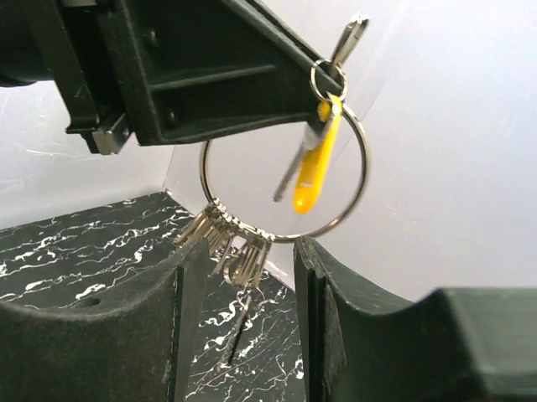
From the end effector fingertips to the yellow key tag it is 4.4 centimetres.
